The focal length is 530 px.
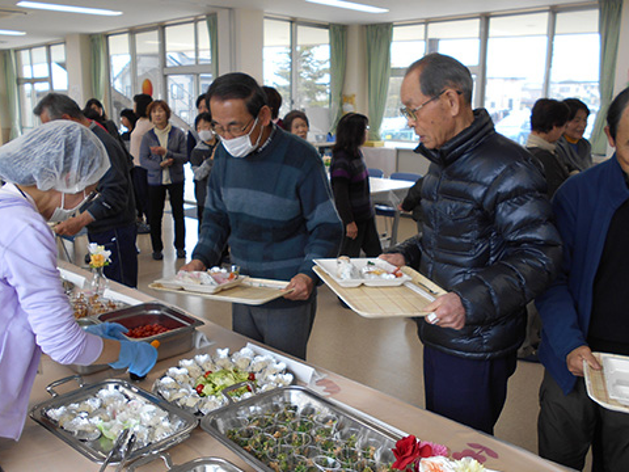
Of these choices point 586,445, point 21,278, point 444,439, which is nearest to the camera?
point 21,278

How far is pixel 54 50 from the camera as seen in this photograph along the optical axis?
11.6 metres

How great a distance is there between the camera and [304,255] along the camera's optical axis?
1.84m

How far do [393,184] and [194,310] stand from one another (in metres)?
2.27

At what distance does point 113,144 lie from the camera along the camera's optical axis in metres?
2.73

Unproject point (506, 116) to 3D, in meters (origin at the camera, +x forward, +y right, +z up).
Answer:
(7.40, 2.71, 1.69)

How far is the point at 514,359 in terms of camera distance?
150 cm

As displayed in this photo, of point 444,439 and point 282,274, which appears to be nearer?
point 444,439

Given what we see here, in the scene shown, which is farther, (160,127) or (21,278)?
(160,127)

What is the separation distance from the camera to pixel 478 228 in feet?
4.40

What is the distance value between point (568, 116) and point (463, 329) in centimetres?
218

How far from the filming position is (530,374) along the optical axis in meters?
2.93

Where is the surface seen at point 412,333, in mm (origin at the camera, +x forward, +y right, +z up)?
(3520, 651, -650)

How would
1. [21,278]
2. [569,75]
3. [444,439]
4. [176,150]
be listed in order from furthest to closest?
1. [569,75]
2. [176,150]
3. [444,439]
4. [21,278]

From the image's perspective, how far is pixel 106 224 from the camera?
2.81 meters

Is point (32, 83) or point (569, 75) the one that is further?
point (32, 83)

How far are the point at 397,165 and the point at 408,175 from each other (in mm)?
2449

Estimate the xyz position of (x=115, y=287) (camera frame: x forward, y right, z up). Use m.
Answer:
(2.20, -0.81, -0.21)

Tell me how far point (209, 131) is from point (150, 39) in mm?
5613

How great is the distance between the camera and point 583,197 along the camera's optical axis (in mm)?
1400

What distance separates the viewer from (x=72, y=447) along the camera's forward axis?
1.16m

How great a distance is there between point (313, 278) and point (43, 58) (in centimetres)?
1258

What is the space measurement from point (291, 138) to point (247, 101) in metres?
0.21
